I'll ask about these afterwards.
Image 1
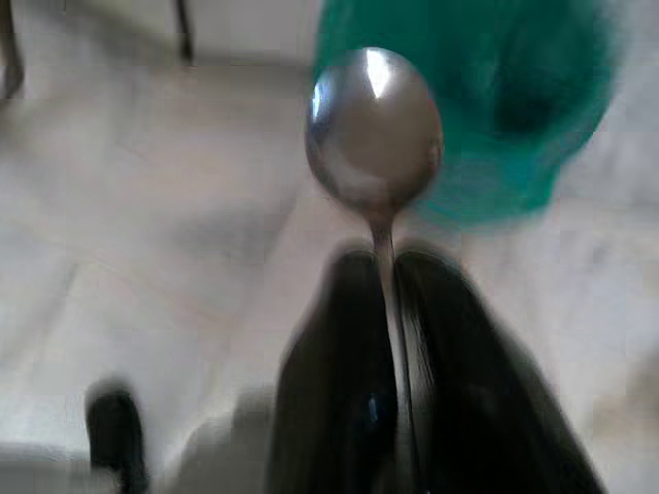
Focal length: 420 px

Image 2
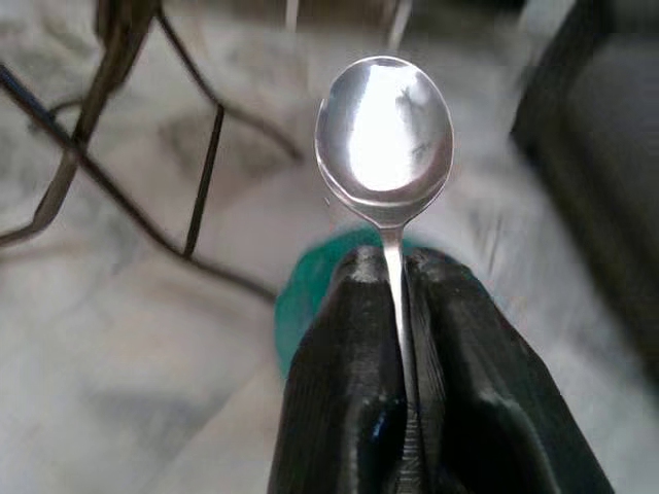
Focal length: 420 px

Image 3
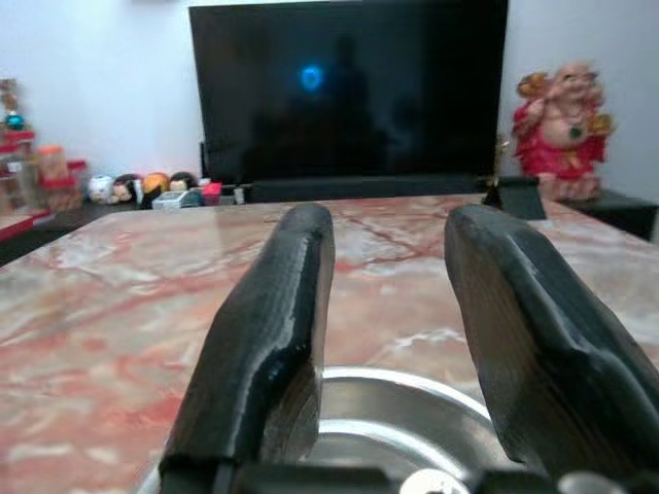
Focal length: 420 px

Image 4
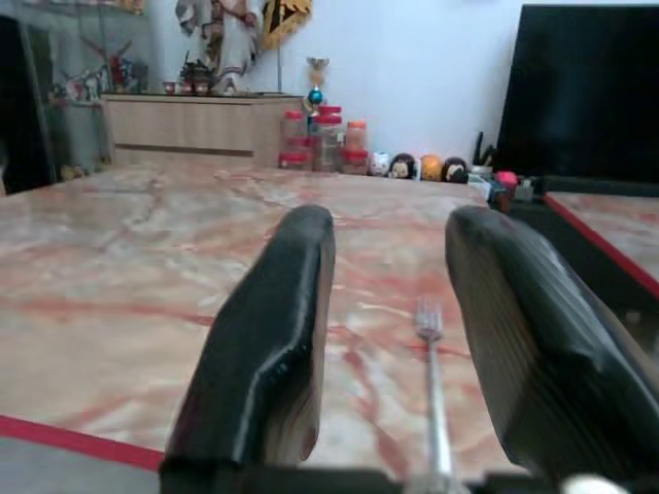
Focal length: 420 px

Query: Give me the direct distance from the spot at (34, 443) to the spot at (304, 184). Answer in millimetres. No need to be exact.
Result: About 726 millimeters
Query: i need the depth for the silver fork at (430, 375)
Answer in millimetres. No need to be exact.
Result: About 312 millimeters
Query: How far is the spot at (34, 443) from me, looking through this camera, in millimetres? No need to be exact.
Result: About 255 millimeters
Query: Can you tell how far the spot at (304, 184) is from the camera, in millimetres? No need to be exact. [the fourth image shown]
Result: About 924 millimeters
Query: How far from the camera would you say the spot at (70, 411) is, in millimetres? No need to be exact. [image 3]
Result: About 283 millimeters
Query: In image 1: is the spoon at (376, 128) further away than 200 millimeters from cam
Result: No
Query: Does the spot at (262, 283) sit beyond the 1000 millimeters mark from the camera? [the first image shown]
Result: No
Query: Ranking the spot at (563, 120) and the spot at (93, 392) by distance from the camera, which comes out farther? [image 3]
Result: The spot at (563, 120)
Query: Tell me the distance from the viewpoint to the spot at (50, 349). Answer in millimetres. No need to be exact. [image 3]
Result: About 357 millimeters
